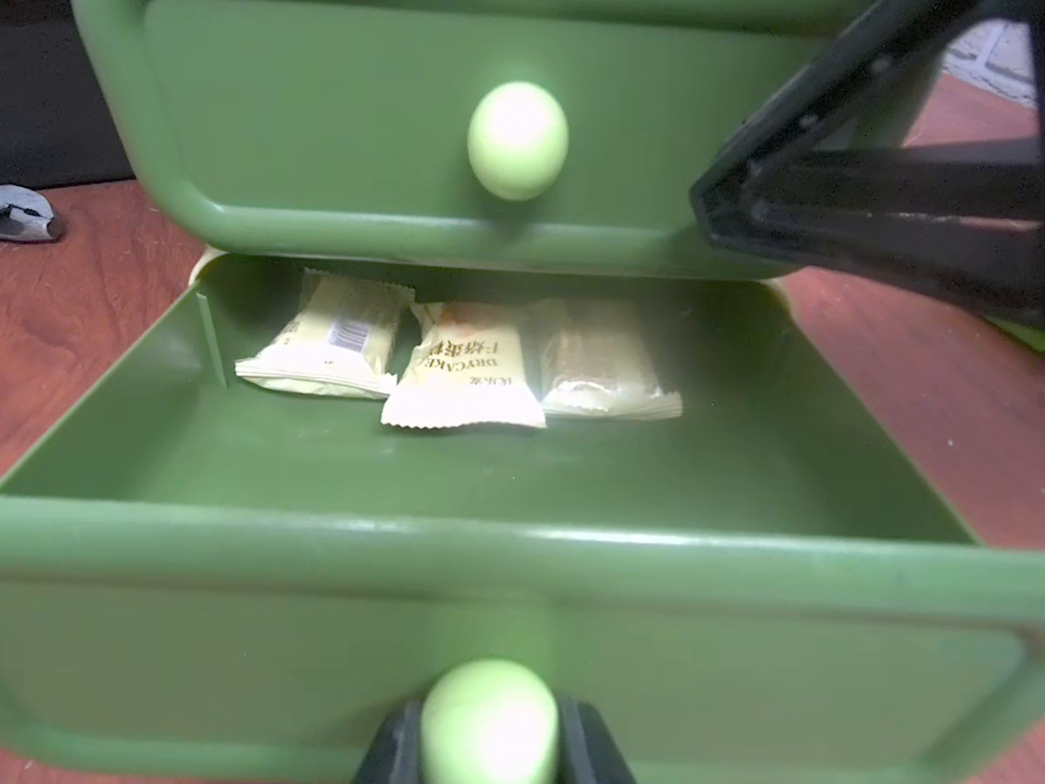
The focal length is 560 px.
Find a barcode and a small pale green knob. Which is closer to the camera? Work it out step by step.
Barcode: at (347, 335), depth ≈ 19.8 cm
Small pale green knob: at (519, 123), depth ≈ 12.2 cm
Comparison: 12.2 < 19.8
Answer: small pale green knob
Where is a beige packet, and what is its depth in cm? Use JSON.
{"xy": [464, 383], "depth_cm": 19.2}
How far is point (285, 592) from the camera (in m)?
0.080
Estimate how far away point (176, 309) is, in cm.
16.1
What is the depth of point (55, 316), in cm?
25.6
